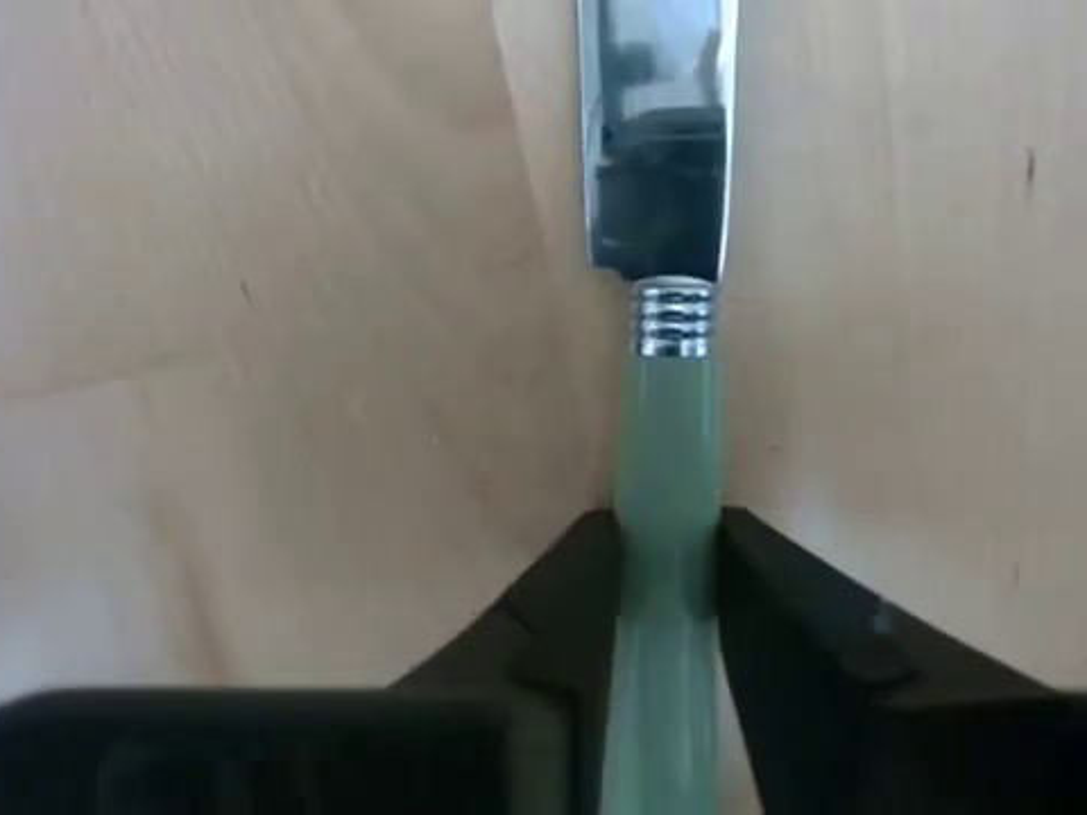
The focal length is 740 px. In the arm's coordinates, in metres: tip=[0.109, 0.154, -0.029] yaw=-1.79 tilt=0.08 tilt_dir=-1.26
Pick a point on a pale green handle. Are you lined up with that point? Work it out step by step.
Pale green handle: at (666, 490)
Spot straight below the gripper: (661, 535)
Offset right in the image: about -0.002 m
Offset up in the image: about 0.015 m
Image right, in the arm's axes = (cos(yaw), sin(yaw)) = (cos(-1.79), sin(-1.79)) = (-0.217, -0.976)
Image up, in the arm's axes = (-sin(yaw), cos(yaw)) = (0.976, -0.217)
Move = offset right * image right + offset up * image up = -0.002 * (-0.217, -0.976) + 0.015 * (0.976, -0.217) = (0.015, -0.001) m
New position = tip + move = (0.109, 0.154) + (0.015, -0.001) = (0.124, 0.153) m
Length of the move = sqrt(0.015^2 + (-0.001)^2) = 0.015 m
Lined up (within 0.02 m)? 0.015 < 0.02, so yes
